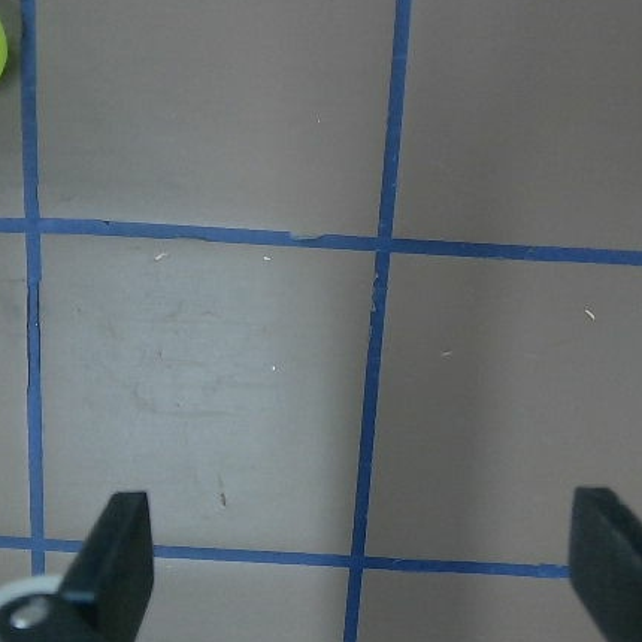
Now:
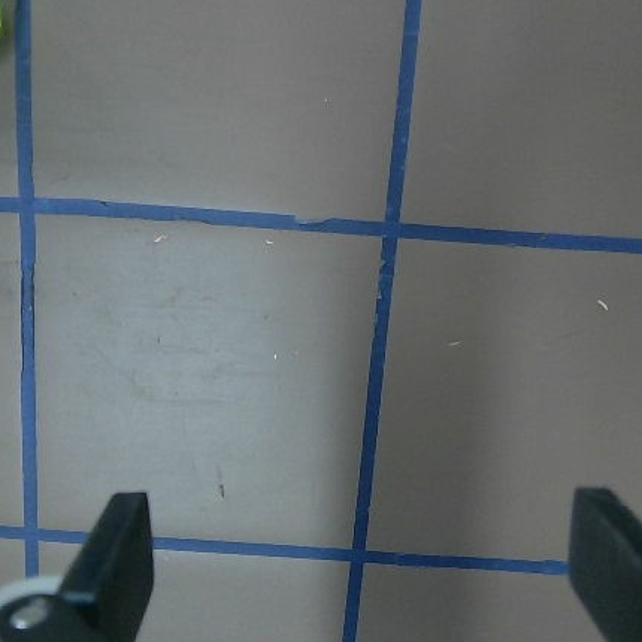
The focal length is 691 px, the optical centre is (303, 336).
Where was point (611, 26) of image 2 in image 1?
[591, 47]
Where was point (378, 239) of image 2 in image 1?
[371, 254]
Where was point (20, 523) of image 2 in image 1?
[26, 533]
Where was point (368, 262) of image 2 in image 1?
[362, 275]
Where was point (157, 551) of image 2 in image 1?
[159, 559]
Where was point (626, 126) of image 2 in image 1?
[608, 142]
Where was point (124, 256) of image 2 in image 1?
[127, 272]
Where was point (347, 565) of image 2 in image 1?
[346, 571]
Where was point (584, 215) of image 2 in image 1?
[570, 228]
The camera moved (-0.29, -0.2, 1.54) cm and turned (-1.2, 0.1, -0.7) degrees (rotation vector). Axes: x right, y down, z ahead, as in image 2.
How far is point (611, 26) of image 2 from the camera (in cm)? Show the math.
In image 1: (591, 47)
Lens distortion: small
Without the rotation = (591, 47) rotated by (1.2, -0.1, 0.7) degrees = (596, 34)
Disparity in x = 596 - 611 = -15 px
Pixels from centre = 596 - 303 = 293 px
Depth = (focal length * move right - pixels from centre * move ahead) / disparity = (691 * (-0.29) - 293 * 1.54) / (-15) = (-200.39 - 451.22) / (-15) = -651.61 / (-15) = 43.4 cm
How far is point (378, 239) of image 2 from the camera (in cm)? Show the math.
In image 1: (371, 254)
Lens distortion: small
Without the rotation = (371, 254) rotated by (1.2, -0.1, 0.7) degrees = (371, 240)
Disparity in x = 371 - 378 = -7 px, too small to triangulate
Depth by eye ≈ 46.2 cm
